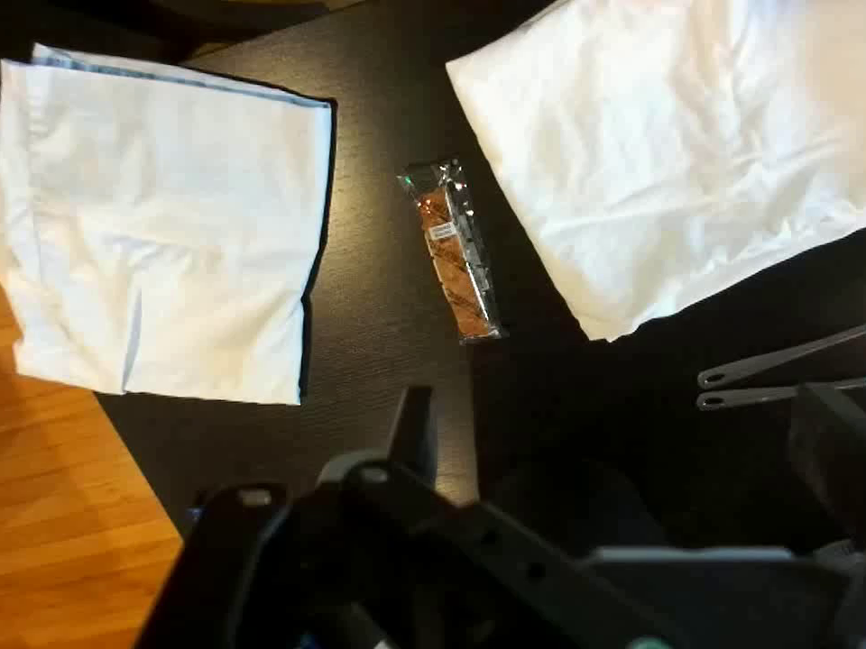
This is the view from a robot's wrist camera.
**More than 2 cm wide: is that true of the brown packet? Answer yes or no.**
Yes

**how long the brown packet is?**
15.2 cm

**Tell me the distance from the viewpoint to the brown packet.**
53.4 cm

